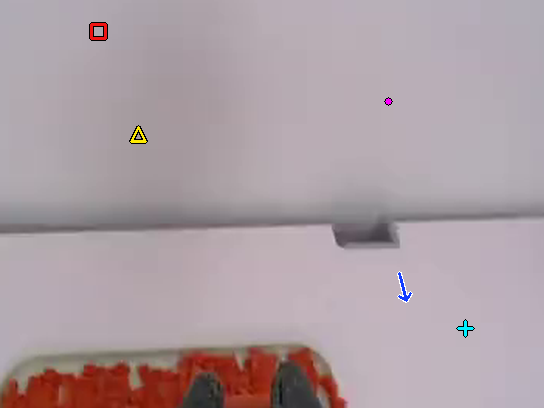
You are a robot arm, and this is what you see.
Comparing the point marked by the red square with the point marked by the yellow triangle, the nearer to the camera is the point marked by the red square.
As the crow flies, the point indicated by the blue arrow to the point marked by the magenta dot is 18.5 centimeters.
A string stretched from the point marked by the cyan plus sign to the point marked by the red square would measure 40.8 centimeters.
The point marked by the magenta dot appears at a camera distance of 53.7 centimeters.
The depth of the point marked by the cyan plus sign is 56.3 centimeters.
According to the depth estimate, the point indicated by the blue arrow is 57.5 centimeters from the camera.
